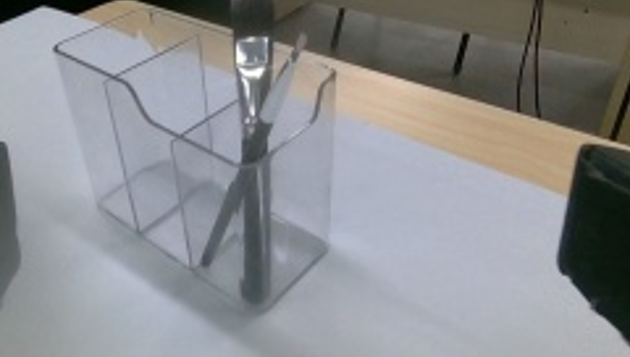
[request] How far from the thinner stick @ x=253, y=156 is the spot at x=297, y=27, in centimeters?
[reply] 192cm
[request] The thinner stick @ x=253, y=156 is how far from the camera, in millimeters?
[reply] 226mm
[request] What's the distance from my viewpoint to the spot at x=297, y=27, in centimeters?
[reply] 207cm
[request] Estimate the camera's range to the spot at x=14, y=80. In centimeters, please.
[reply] 43cm
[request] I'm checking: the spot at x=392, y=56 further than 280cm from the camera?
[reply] Nope
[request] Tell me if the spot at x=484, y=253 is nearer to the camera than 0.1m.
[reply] Nope
